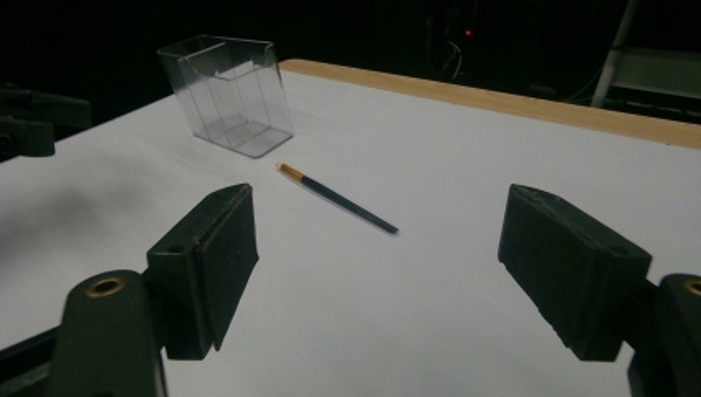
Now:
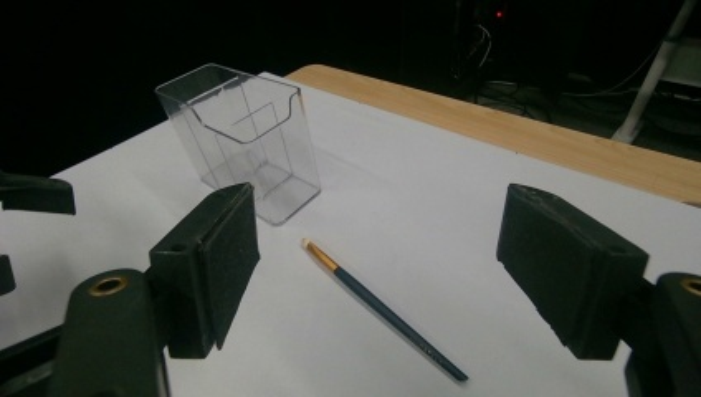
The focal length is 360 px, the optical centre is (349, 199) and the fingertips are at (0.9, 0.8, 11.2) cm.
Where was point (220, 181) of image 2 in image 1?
[212, 134]
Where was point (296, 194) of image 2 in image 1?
[273, 138]
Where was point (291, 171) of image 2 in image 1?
[270, 124]
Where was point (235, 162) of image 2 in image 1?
[224, 122]
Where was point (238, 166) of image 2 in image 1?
[227, 124]
